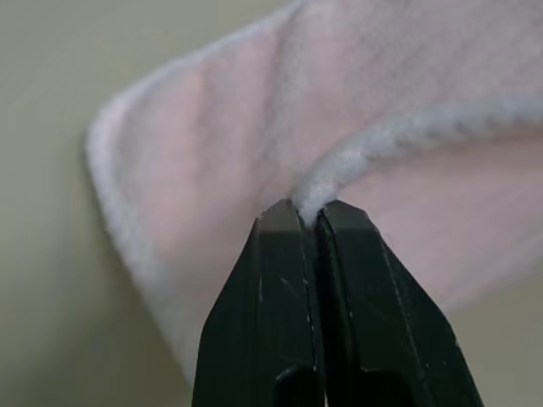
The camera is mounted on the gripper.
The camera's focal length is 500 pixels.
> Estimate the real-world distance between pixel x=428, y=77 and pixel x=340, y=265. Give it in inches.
3.2 in
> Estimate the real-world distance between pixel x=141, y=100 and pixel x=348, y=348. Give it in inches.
5.8 in
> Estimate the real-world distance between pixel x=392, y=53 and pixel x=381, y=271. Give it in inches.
3.7 in
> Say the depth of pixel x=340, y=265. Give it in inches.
2.9 in
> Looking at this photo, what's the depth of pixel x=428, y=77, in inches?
5.3 in
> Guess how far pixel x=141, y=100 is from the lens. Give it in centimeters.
18.7 cm
